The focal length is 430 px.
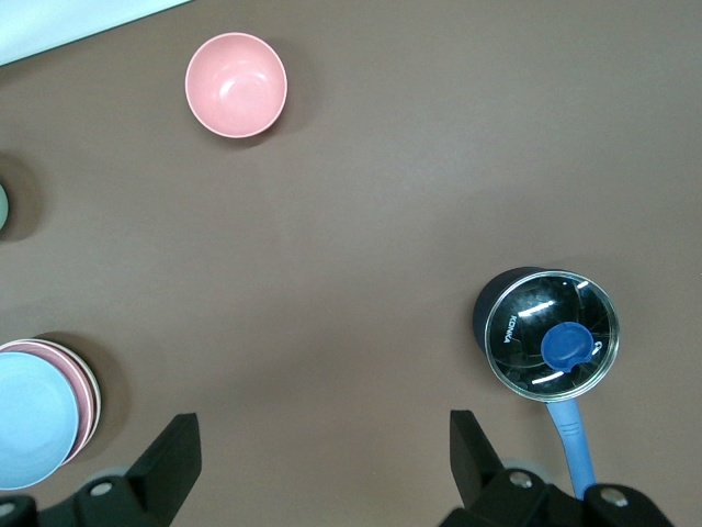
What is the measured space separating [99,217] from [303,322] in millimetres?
349

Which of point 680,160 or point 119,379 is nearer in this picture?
point 680,160

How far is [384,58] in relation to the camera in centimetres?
59.7

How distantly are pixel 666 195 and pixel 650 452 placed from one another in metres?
0.386

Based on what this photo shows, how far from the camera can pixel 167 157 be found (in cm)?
62.7

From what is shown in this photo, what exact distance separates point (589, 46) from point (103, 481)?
0.712m

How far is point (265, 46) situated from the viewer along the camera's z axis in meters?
0.573

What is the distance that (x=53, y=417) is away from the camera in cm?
60.6

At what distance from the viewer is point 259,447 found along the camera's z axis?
663mm

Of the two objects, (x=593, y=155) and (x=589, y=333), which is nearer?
(x=589, y=333)

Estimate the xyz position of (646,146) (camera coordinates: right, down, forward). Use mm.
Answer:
(413, -167, 593)

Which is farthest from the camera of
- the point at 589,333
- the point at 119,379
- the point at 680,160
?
the point at 119,379

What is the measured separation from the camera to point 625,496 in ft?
0.306

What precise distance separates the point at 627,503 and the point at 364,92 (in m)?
0.594

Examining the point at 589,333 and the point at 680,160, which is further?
the point at 680,160

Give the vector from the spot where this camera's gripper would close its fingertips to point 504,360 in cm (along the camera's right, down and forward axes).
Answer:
(20.3, 6.2, 37.8)

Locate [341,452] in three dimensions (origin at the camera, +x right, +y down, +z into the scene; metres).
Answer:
(-0.019, 0.292, 0.658)

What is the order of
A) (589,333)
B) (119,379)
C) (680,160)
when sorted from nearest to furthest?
(589,333), (680,160), (119,379)

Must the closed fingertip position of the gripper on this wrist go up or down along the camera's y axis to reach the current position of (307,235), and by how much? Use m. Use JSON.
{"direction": "up", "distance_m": 0.104}

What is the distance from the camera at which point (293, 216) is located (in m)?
0.627

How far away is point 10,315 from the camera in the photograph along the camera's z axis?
0.660 m

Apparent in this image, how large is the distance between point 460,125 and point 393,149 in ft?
0.330

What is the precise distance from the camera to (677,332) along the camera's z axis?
0.618m

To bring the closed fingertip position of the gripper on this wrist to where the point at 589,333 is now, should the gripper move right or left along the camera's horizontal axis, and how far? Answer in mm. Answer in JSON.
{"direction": "right", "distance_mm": 281}

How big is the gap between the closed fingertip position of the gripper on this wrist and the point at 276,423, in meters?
0.539

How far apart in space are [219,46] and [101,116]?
212 millimetres

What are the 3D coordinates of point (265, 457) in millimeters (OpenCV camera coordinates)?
(-138, 302, 664)
